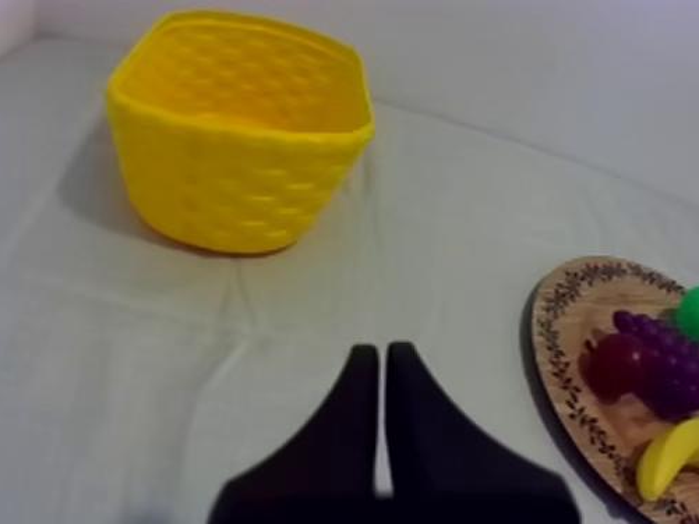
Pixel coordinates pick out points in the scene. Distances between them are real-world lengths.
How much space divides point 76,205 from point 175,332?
158 millimetres

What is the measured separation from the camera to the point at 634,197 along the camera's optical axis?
0.691 m

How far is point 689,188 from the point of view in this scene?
72.5cm

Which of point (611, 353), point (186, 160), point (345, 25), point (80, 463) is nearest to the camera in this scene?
point (80, 463)

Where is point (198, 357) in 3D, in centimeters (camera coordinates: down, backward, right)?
(6.2, -34.1, -9.9)

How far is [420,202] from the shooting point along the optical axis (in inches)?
21.31

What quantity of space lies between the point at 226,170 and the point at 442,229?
242 millimetres

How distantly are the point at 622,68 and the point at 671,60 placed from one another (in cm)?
7.8

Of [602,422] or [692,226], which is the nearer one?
[602,422]

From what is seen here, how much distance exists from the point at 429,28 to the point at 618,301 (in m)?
0.391

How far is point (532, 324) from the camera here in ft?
1.403

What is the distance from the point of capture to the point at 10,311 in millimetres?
318

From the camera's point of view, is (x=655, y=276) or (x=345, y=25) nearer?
(x=655, y=276)

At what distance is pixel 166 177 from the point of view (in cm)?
35.5

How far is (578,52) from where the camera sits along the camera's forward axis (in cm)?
61.7

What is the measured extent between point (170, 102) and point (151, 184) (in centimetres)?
15.7

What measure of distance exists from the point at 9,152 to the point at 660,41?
2.557 feet

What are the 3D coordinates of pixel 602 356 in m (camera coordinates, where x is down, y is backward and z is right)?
(0.075, -0.391, 0.200)

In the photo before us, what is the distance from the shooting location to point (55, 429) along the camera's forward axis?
27.0 cm

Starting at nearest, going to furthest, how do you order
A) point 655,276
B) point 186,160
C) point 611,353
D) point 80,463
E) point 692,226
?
1. point 80,463
2. point 186,160
3. point 611,353
4. point 655,276
5. point 692,226

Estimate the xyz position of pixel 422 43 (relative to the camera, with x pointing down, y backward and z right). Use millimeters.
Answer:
(-272, -630, 88)

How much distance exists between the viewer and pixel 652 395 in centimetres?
39.5

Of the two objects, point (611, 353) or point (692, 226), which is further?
point (692, 226)
